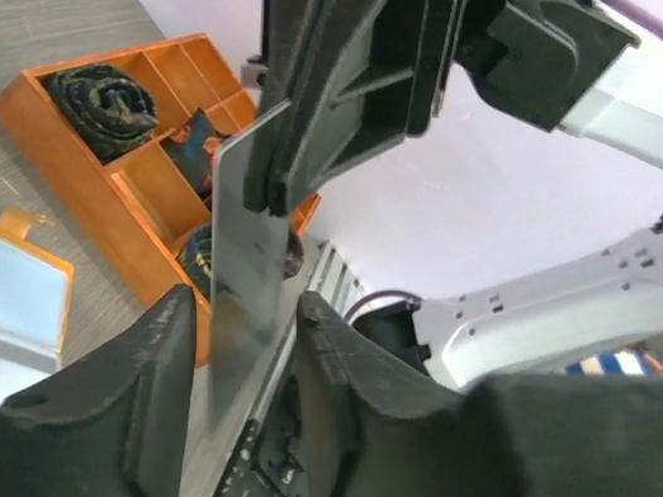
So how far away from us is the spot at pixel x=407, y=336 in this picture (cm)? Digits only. 46.8
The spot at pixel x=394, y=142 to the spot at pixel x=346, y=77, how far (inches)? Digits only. 1.6
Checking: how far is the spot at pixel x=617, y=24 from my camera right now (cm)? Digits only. 27.4
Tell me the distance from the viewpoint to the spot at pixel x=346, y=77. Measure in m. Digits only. 0.163
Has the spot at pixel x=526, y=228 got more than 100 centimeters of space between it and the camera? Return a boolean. false
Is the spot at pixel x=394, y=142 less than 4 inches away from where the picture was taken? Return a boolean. false
